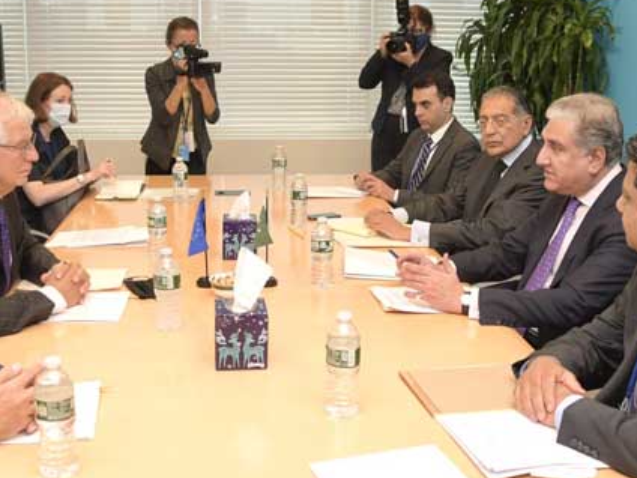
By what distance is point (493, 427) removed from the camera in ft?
5.57

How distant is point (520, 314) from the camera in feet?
8.27

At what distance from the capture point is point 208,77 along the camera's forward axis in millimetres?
5348

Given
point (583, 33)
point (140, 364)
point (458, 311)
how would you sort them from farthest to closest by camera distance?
point (583, 33) > point (458, 311) > point (140, 364)

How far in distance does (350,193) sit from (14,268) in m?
2.11

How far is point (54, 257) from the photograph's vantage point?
298cm

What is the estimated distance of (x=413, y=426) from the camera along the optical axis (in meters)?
1.73

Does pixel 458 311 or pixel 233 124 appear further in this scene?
pixel 233 124

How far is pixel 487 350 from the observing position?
2.21 metres

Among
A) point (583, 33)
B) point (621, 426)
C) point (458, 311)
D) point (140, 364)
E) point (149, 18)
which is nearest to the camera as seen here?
point (621, 426)

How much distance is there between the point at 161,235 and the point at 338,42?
12.6ft

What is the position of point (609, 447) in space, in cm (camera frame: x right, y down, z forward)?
(53, 38, 158)

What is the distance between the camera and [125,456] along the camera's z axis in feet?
5.13

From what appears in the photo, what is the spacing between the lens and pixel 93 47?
6.40 meters

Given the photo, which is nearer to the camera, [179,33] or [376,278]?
[376,278]

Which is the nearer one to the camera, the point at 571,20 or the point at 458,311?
the point at 458,311

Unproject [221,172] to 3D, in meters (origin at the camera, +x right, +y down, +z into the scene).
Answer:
(-0.77, -0.53, 6.70)

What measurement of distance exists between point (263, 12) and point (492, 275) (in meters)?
3.93

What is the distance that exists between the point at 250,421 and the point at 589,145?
4.99ft

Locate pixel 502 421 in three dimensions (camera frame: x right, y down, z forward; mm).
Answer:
(370, 367, 1737)

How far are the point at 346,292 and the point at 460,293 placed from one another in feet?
1.24

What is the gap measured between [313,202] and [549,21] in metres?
2.14

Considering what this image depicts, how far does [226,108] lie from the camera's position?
6.64 m
